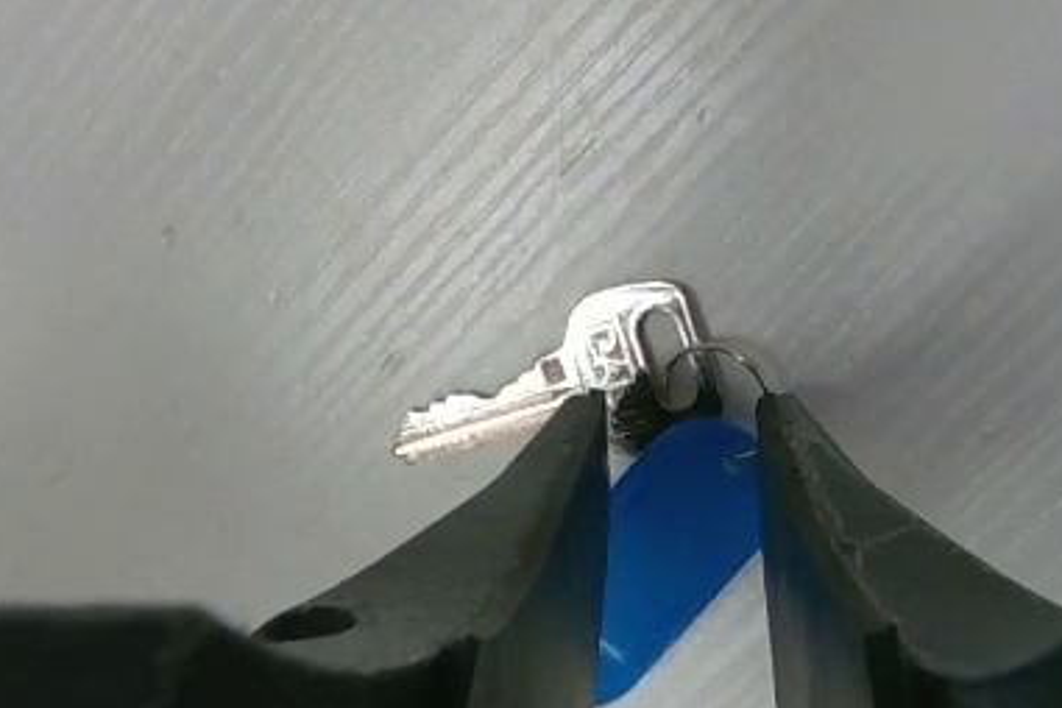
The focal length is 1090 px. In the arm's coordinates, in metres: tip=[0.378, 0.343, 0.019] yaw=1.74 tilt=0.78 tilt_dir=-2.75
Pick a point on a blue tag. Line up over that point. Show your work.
Blue tag: pixel (675, 539)
Spot straight below the gripper: (697, 398)
Offset right in the image: about -0.001 m
Offset up in the image: about -0.020 m
Image right, in the arm's axes = (cos(yaw), sin(yaw)) = (cos(1.74), sin(1.74)) = (-0.168, 0.986)
Image up, in the arm's axes = (-sin(yaw), cos(yaw)) = (-0.986, -0.168)
Move = offset right * image right + offset up * image up = -0.001 * (-0.168, 0.986) + (-0.020) * (-0.986, -0.168) = (0.020, 0.002) m
Goal = tip + move = (0.378, 0.343) + (0.020, 0.002) = (0.398, 0.345) m
Length of the move = sqrt(0.020^2 + 0.002^2) = 0.02010 m
Lined up before moving (within 0.02 m)? 0.02010 >= 0.02, so no
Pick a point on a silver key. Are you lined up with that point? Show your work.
Silver key: pixel (536, 372)
Spot straight below the gripper: (697, 398)
Offset right in the image: about -0.025 m
Offset up in the image: about 0.002 m
Image right, in the arm's axes = (cos(yaw), sin(yaw)) = (cos(1.74), sin(1.74)) = (-0.168, 0.986)
Image up, in the arm's axes = (-sin(yaw), cos(yaw)) = (-0.986, -0.168)
Move = offset right * image right + offset up * image up = -0.025 * (-0.168, 0.986) + 0.002 * (-0.986, -0.168) = (0.002, -0.025) m
Goal = tip + move = (0.378, 0.343) + (0.002, -0.025) = (0.380, 0.318) m
Length of the move = sqrt(0.002^2 + (-0.025)^2) = 0.025 m
Lined up (within 0.02 m)? 0.025 >= 0.02, so no
